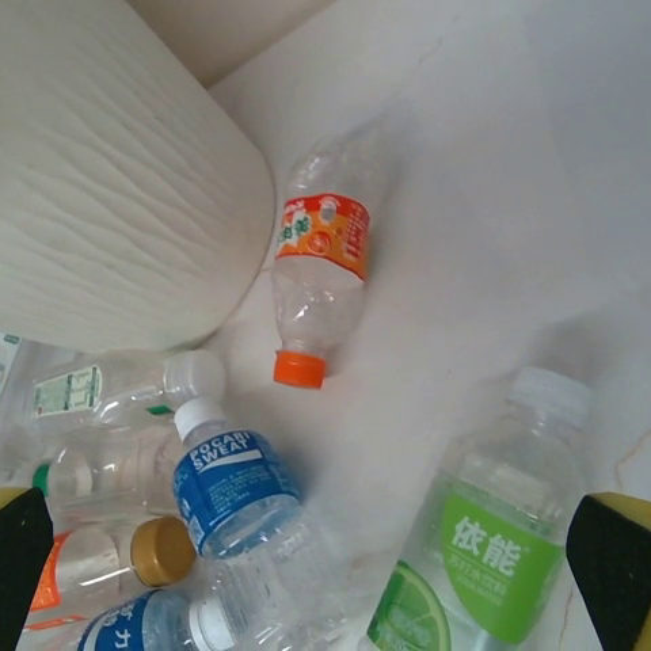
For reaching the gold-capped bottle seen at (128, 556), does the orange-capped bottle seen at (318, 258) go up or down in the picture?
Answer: down
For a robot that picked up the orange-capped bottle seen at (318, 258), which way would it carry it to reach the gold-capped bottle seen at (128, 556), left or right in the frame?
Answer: left
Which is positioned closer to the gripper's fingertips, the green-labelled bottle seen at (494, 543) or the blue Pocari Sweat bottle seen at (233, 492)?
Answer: green-labelled bottle
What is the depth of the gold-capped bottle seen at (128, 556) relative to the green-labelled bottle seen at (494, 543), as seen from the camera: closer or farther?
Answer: farther
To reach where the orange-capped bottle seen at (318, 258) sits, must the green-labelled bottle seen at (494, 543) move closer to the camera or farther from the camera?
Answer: farther
